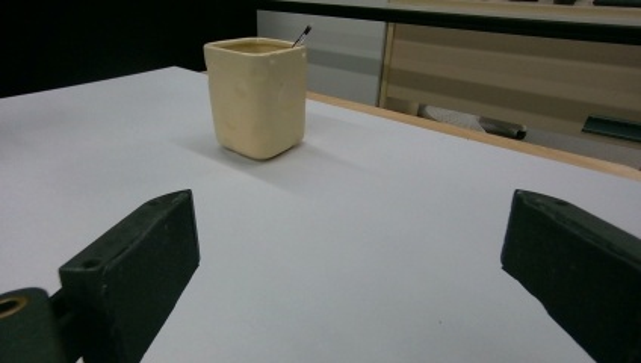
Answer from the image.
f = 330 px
[request] Hey, how wide's the cup? Roughly is fine.
[reply] 10 centimeters
[request] Tell me the distance from the viewpoint to the cup. Roughly is fine.
[reply] 29 centimeters
